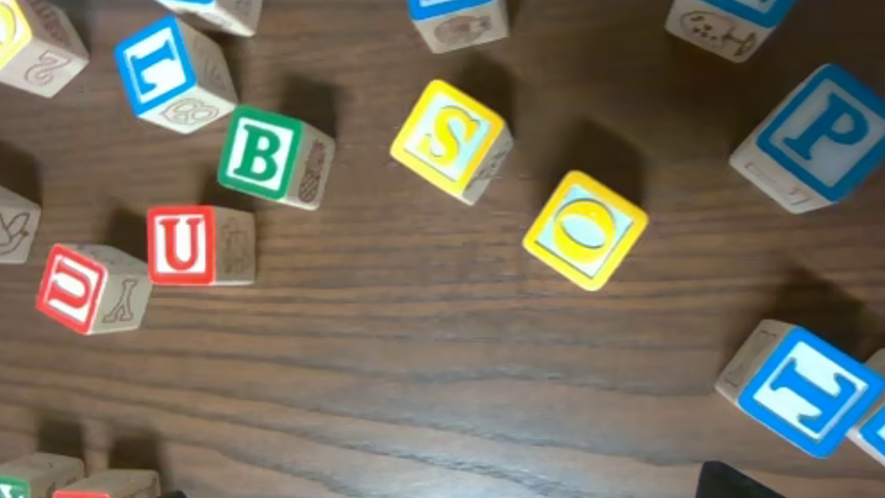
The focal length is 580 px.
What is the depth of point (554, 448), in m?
0.222
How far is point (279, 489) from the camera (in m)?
0.253
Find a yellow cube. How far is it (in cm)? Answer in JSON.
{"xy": [589, 225], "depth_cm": 18.4}
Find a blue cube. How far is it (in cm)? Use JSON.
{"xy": [793, 381], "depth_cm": 17.2}
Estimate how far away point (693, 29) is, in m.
0.191
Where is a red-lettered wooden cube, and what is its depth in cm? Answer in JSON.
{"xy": [202, 236], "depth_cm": 22.0}
